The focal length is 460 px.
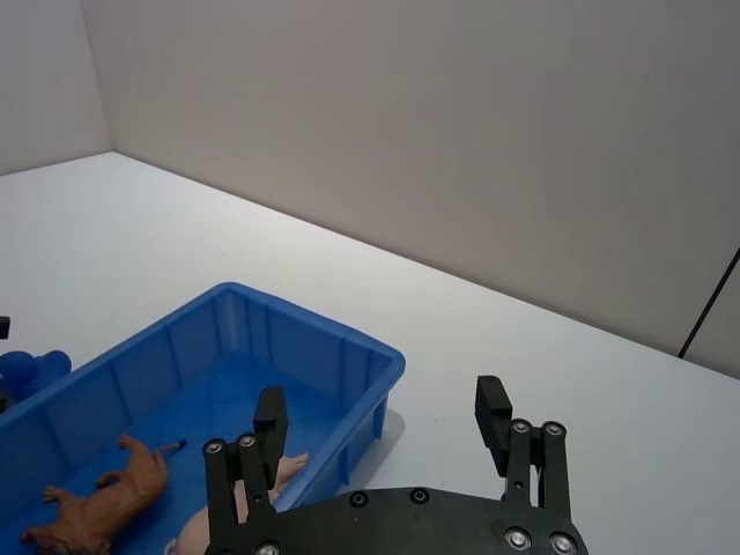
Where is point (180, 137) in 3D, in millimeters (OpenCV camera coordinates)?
(-310, -234, 751)

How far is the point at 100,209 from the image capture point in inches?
26.00

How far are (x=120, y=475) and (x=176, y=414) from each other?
2.62 inches

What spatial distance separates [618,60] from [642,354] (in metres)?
0.280

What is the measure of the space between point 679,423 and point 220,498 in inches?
15.81

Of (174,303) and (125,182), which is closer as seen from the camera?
(174,303)

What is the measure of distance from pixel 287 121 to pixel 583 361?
46.8cm

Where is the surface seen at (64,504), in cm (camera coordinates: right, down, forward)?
(-17.3, 12.9, 25.7)

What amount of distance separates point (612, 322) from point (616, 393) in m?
0.111

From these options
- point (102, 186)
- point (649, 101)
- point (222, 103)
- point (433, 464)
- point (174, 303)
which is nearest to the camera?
point (433, 464)

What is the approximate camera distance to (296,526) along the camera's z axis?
0.105m

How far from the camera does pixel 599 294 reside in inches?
19.20

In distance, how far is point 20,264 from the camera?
53.0cm

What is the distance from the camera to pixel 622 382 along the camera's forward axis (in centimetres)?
42.0

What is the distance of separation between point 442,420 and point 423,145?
31.0 cm

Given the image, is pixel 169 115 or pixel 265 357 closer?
pixel 265 357

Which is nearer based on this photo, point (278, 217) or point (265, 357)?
point (265, 357)

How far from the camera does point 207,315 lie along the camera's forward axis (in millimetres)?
375

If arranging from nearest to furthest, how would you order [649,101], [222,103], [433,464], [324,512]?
[324,512] → [433,464] → [649,101] → [222,103]

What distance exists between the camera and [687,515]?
1.025ft

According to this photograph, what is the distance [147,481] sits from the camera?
0.275 meters

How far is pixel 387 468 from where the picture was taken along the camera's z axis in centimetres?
32.8

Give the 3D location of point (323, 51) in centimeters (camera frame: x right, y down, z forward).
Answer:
(-5.4, -27.2, 54.3)
